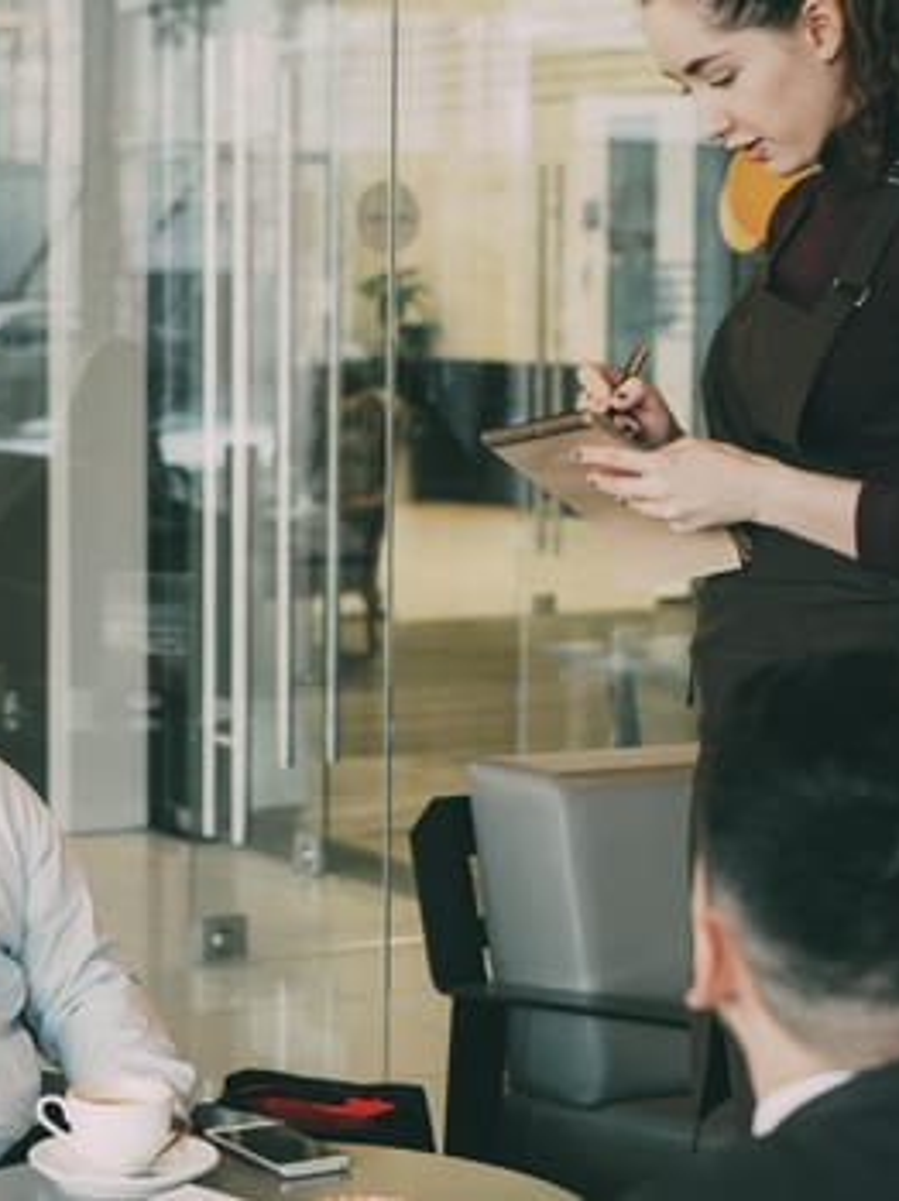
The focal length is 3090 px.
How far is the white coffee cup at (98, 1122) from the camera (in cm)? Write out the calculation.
Edges: (40, 1122), (176, 1122)
Actual span across the view ≈ 13.9 cm
Span in pixels = 176 - 40 = 136 px
Distance from the camera = focal length * actual span / span in pixels = 3090 * 13.9 / 136 = 315.8 cm
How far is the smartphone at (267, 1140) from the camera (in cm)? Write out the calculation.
Edges: (219, 1114), (349, 1170)
Actual span across the view ≈ 15.3 cm
Span in pixels = sqrt((349 - 219)^2 + (1170 - 1114)^2) = 142 px
Distance from the camera = focal length * actual span / span in pixels = 3090 * 15.3 / 142 = 332.9 cm
